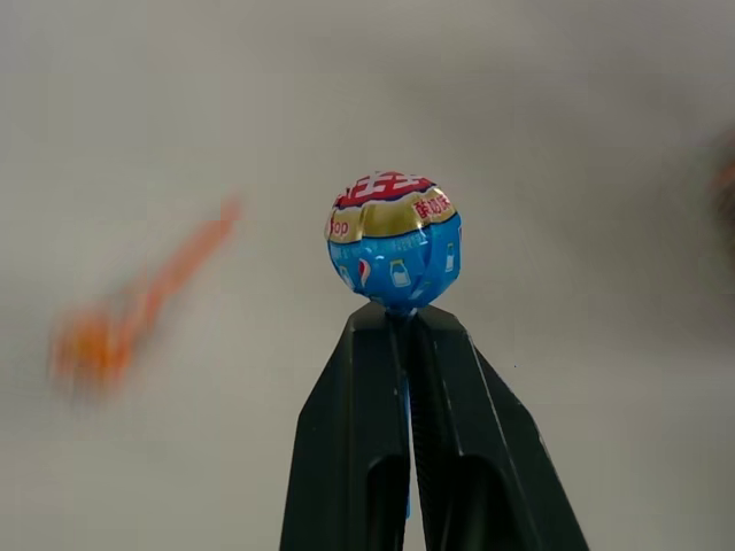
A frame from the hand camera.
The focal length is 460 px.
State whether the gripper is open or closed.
Closed on a lollipop's stick

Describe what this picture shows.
A black gripper holds a wrapped lollipop with a blue, gold and red wrapper above a plain grey surface, with a blurry orange object with a thin stick-like part to the left and part of another blurry object at the right edge.

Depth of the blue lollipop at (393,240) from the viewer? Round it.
~8 cm.

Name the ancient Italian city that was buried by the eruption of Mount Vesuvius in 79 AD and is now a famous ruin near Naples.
Pompeii

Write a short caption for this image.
A black gripper holding a colourful wrapped lollipop over a grey surface.

